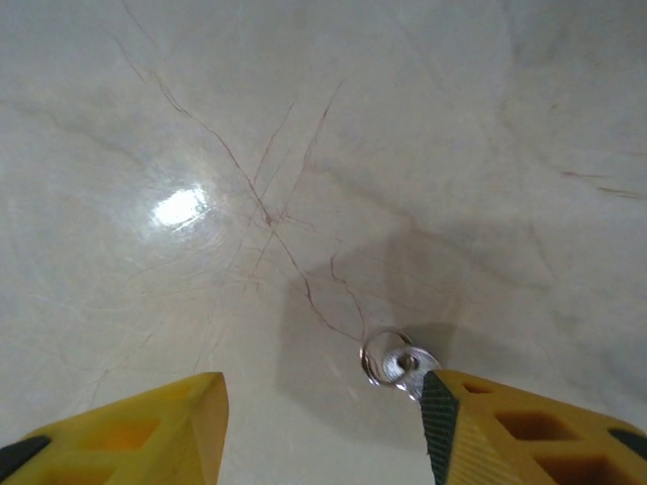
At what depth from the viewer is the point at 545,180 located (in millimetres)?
89

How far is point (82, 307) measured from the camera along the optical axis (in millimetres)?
120

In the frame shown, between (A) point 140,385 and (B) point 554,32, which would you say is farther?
(A) point 140,385

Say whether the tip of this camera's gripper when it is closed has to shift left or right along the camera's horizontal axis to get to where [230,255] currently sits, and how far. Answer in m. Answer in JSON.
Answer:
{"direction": "left", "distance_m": 0.025}

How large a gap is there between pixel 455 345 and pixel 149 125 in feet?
0.319

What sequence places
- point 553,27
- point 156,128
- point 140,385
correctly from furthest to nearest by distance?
point 140,385
point 156,128
point 553,27

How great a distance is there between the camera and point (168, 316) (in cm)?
11.5

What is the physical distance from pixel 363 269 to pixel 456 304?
2.5 cm

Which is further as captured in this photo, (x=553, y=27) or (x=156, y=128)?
(x=156, y=128)

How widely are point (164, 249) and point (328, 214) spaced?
47 millimetres

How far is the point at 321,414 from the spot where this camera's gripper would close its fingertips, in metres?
0.026

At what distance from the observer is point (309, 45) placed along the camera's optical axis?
0.091 meters

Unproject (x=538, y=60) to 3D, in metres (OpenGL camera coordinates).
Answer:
(0.047, 0.039, -0.084)

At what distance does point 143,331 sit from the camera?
0.388 feet

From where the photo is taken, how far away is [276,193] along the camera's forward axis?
0.330 ft

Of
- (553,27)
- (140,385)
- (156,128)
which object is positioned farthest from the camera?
(140,385)

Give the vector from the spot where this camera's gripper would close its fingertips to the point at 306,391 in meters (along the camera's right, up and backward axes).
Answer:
(-0.005, -0.007, -0.021)

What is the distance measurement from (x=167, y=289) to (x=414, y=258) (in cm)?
6.9

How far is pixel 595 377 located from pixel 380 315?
55 millimetres

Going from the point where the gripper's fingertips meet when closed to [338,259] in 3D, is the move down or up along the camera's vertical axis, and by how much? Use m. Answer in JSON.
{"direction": "up", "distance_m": 0.031}

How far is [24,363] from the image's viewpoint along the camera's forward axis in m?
0.130

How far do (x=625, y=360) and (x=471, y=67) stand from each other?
7.9 cm

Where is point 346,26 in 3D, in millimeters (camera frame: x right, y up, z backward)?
(6, 49, -88)

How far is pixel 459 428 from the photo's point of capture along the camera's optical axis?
71 mm

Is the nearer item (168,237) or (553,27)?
(553,27)

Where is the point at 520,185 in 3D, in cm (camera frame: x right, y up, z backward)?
(4.6, 1.3, -9.0)

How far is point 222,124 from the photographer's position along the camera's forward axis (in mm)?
99
